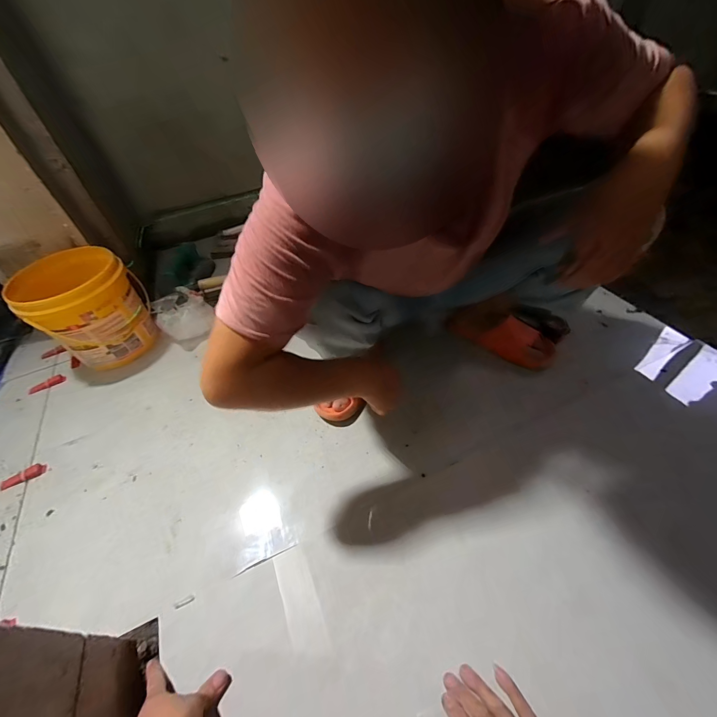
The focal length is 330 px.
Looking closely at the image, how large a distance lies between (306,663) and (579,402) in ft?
2.28

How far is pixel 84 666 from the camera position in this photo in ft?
1.31

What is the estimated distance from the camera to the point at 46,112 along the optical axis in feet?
2.95

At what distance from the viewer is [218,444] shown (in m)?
0.73

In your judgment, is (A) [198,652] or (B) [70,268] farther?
(B) [70,268]

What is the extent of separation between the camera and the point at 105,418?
803mm

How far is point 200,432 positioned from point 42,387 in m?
0.52

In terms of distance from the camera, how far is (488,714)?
40.7 cm

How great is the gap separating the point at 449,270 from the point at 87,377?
0.96 m

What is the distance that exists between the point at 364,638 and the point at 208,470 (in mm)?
415

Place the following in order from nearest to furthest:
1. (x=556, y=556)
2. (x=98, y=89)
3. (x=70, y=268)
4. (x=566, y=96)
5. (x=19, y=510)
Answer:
(x=566, y=96) < (x=556, y=556) < (x=19, y=510) < (x=70, y=268) < (x=98, y=89)

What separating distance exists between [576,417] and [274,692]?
70.4 centimetres

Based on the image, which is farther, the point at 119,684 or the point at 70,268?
the point at 70,268

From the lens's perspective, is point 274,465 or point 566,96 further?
point 274,465

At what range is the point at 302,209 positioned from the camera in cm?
31.1

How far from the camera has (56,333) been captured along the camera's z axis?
2.590 ft

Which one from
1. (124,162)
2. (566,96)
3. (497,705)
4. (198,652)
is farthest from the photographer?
(124,162)

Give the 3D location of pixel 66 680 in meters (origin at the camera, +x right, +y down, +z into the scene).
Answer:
(-0.324, 0.357, 0.371)

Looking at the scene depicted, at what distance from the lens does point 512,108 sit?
0.37 metres

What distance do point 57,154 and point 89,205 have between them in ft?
0.40

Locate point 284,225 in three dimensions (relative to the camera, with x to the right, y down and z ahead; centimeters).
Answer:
(-8.2, -14.5, 36.7)

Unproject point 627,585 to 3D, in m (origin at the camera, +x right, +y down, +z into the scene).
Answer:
(0.420, 0.353, 0.522)

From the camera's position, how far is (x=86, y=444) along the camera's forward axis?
29.93 inches
